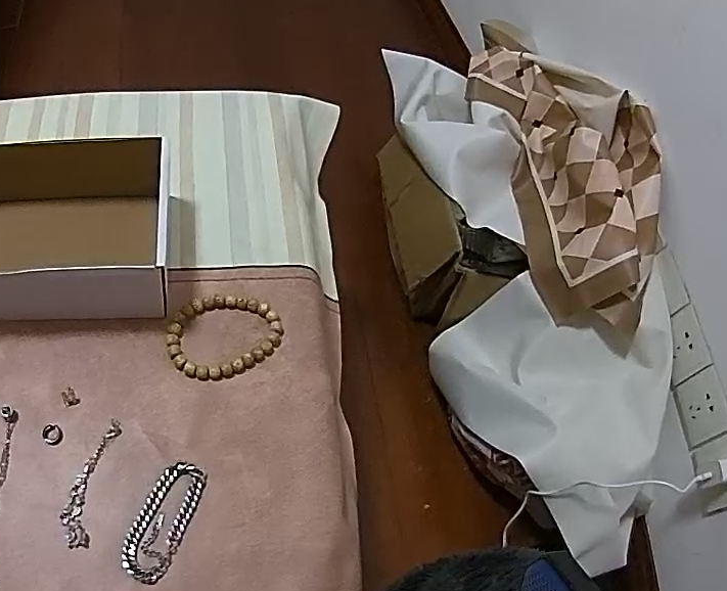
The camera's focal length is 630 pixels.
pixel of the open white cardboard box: (49, 293)
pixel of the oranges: Not in this picture.
